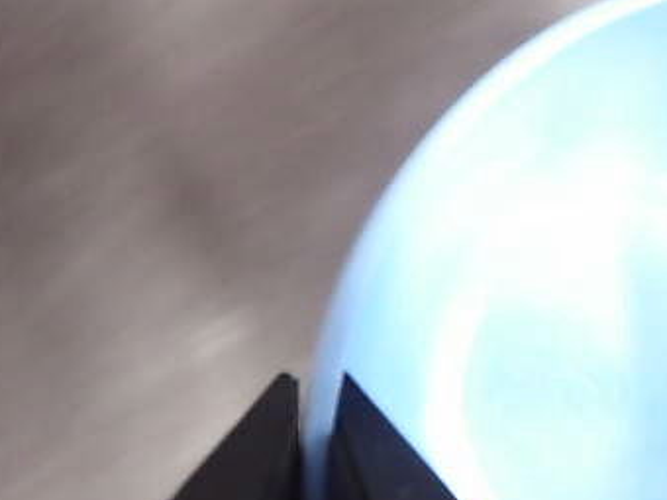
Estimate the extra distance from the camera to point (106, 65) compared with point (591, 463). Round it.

8 cm

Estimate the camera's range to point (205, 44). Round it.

25 cm

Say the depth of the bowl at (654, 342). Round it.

17 cm

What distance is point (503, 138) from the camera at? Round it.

14 cm

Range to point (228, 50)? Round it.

25 cm

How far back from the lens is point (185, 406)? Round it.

24 cm

